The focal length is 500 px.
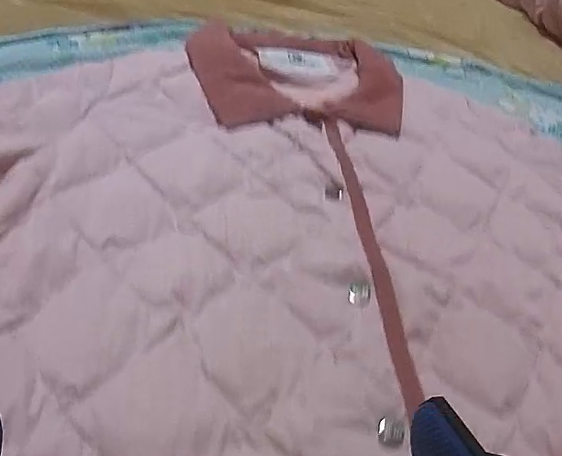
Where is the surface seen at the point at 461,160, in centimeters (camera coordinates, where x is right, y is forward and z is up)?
(17.1, 45.1, 6.5)

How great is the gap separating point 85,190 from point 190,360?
0.534 feet

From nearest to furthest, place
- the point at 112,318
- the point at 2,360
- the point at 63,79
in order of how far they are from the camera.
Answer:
1. the point at 2,360
2. the point at 112,318
3. the point at 63,79

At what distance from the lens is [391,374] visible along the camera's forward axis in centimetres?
27.3

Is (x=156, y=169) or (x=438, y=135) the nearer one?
(x=156, y=169)

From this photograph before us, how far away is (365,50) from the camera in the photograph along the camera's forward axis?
1.836ft

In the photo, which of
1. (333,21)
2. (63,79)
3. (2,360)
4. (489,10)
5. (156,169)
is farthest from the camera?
(489,10)

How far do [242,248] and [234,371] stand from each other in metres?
0.10

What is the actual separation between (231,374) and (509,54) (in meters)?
0.80

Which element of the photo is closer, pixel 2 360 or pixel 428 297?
pixel 2 360

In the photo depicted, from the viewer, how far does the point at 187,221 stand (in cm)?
34.2

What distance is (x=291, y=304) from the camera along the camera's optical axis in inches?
11.90

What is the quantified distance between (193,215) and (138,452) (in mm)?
179

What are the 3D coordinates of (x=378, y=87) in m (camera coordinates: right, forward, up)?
(0.104, 0.504, 0.146)

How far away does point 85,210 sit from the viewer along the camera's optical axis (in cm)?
32.9

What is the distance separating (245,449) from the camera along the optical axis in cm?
22.1

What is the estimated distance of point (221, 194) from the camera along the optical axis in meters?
0.37

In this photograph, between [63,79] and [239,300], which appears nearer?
[239,300]

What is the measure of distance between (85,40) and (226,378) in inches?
19.05

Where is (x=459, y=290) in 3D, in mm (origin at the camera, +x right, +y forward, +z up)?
(125, 333, -41)

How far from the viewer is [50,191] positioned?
0.33 metres

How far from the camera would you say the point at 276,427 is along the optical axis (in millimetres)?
234

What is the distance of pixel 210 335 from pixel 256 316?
3.1 centimetres
